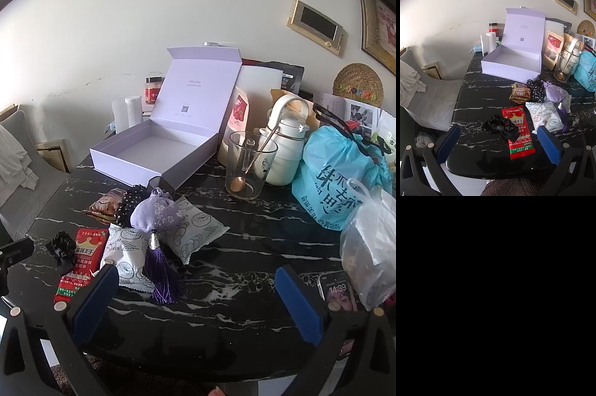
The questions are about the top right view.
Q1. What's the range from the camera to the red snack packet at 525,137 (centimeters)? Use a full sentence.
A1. The red snack packet at 525,137 lies at roughly 20.1 cm from the camera.

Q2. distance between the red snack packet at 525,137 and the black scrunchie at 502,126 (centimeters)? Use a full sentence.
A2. distance from the red snack packet at 525,137 to the black scrunchie at 502,126 is roughly 6.3 cm

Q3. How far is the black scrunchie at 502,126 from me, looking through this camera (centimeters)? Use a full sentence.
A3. The camera sees the black scrunchie at 502,126 at a depth of 21.5 cm.

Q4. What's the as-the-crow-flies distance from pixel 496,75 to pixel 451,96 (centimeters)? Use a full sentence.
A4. The Euclidean distance from pixel 496,75 to pixel 451,96 measures 49.5 cm.

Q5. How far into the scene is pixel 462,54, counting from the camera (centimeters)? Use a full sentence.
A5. Judging by eye, pixel 462,54 is 70.9 cm from the camera.

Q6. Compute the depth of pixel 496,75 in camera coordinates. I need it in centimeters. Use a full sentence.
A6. The camera is separated from pixel 496,75 by 36.2 cm.

